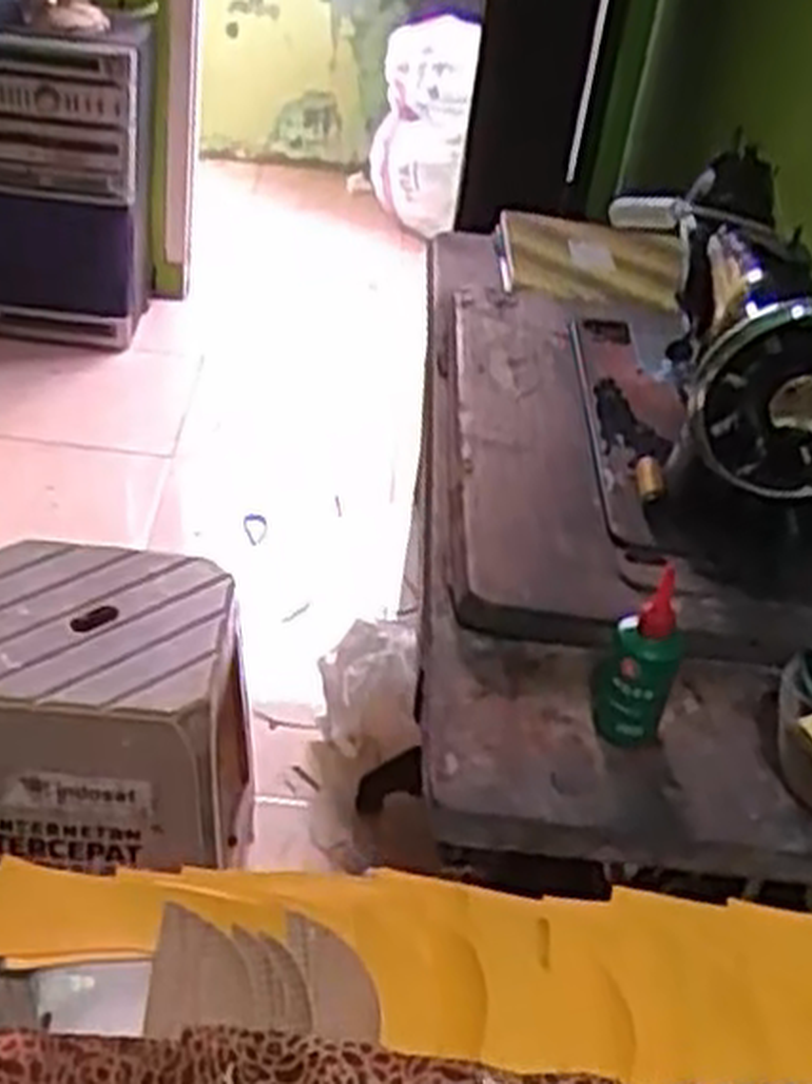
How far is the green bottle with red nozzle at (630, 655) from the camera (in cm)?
81.0
